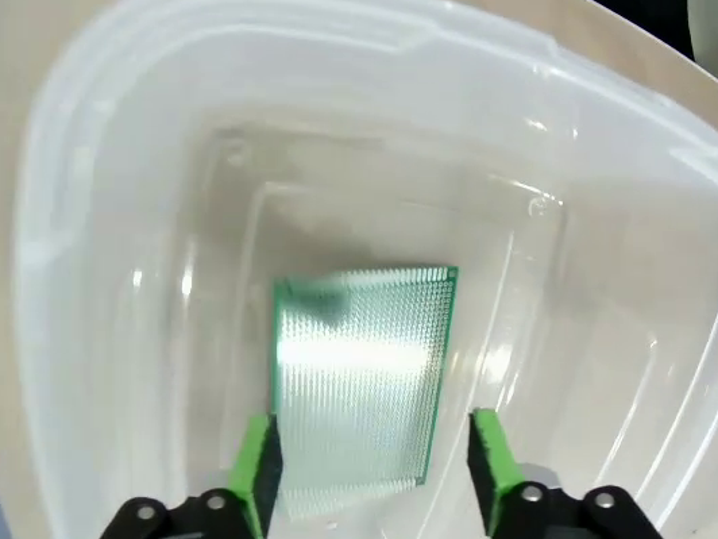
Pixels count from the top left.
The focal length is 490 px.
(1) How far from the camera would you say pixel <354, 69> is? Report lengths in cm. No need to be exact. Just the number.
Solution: 17
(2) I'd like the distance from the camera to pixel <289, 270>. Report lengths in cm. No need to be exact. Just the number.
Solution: 19
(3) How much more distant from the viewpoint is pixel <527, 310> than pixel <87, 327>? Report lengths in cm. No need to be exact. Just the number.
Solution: 5
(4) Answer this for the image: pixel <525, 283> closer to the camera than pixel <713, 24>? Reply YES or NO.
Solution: YES
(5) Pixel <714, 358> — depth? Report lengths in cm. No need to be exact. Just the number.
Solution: 29
